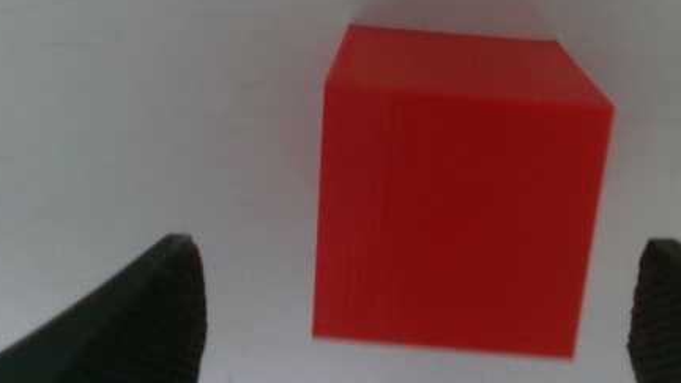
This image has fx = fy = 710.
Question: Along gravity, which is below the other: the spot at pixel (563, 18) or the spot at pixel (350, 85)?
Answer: the spot at pixel (563, 18)

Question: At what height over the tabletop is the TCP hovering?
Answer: 5.6 cm

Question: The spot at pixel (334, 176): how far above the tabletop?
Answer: 4.9 cm

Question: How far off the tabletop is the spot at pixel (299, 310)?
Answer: 0.0 cm

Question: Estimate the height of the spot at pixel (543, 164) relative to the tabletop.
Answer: 4.8 cm

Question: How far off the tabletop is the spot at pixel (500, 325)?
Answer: 4.9 cm

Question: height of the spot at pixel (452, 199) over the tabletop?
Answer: 4.9 cm

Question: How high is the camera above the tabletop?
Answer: 16.1 cm

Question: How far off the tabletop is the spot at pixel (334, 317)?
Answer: 4.9 cm

